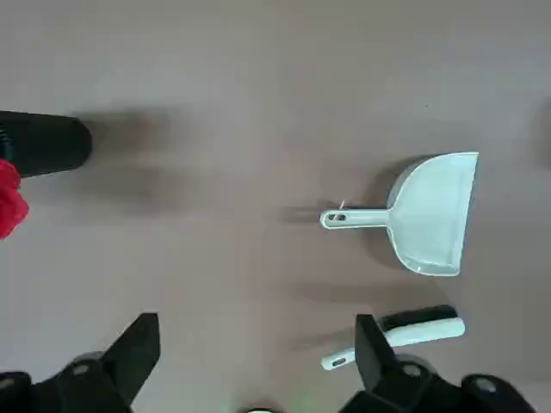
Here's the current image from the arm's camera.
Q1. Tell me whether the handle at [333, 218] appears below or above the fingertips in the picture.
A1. above

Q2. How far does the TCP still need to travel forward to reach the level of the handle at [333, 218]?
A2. about 43.1 centimeters

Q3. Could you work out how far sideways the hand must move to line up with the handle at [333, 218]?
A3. right 10.0 centimeters

